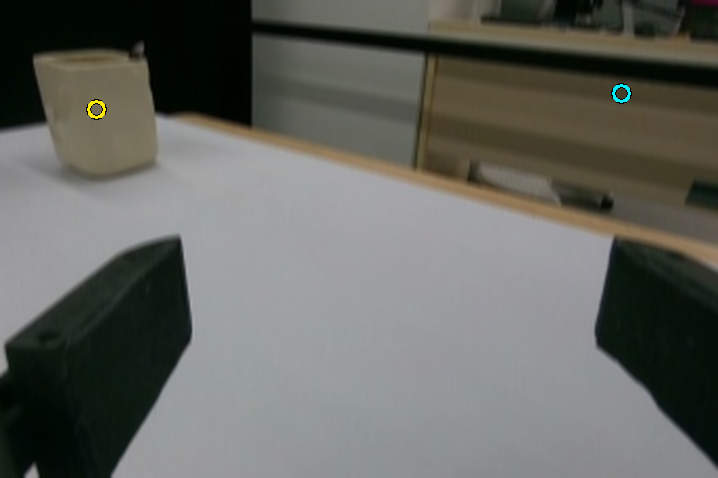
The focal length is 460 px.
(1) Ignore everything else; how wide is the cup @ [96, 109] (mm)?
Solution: 98
